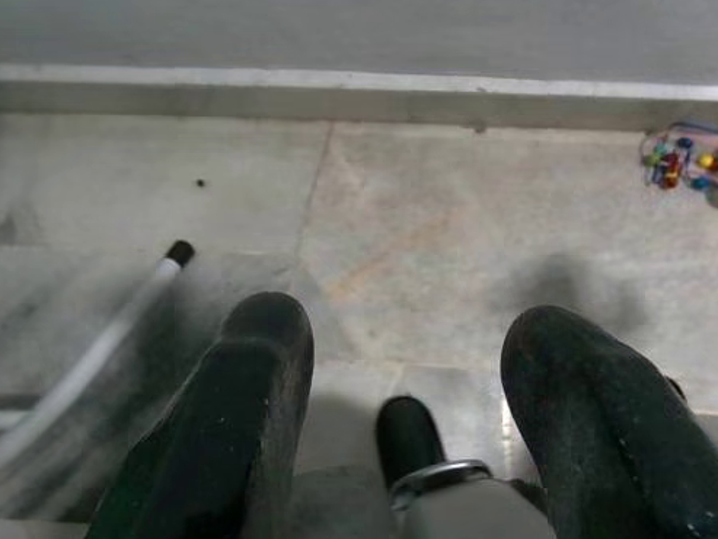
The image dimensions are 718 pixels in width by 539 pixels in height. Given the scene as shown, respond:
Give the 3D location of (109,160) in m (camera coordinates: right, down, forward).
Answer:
(-0.309, -0.135, 0.740)

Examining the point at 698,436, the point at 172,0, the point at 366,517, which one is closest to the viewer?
the point at 698,436

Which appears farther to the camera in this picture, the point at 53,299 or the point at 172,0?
the point at 53,299

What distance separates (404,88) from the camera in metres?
0.639

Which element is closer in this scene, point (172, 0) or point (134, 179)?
point (172, 0)

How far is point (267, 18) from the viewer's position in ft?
1.780

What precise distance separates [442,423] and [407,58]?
1.274 ft

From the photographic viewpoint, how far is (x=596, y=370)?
74 millimetres

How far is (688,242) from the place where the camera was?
67.0 centimetres

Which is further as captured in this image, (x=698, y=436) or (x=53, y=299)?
(x=53, y=299)

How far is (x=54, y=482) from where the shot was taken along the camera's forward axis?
0.675m

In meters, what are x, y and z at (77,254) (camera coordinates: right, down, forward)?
(-0.338, -0.018, 0.718)

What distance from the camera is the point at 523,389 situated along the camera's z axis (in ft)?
0.309

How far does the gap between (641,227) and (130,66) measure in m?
0.601

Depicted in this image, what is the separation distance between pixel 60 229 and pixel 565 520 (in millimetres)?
765

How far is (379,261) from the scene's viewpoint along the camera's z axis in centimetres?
69.1

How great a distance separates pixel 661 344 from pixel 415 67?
405mm

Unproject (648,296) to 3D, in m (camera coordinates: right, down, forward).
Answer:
(0.326, 0.030, 0.663)

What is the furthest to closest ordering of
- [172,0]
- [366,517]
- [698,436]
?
1. [366,517]
2. [172,0]
3. [698,436]

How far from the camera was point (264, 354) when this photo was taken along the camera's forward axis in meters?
0.074

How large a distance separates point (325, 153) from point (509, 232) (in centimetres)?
23.7

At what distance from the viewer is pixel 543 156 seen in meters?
0.699

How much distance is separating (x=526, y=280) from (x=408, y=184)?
177mm
